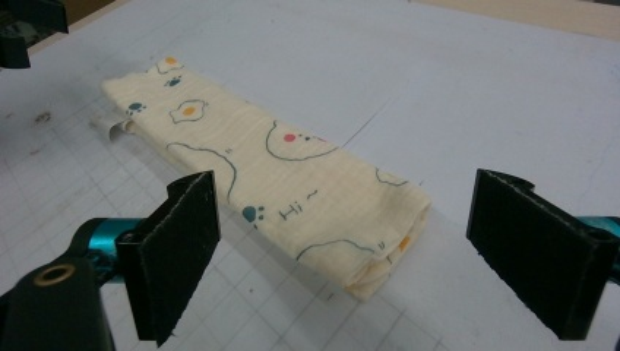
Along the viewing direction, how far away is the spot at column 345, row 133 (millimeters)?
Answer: 232
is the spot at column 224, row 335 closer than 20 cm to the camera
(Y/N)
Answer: Y
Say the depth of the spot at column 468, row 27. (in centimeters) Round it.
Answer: 28
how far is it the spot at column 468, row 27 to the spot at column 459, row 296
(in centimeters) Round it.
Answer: 24
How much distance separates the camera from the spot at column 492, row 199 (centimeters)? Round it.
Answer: 9
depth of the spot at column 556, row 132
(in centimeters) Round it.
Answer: 20
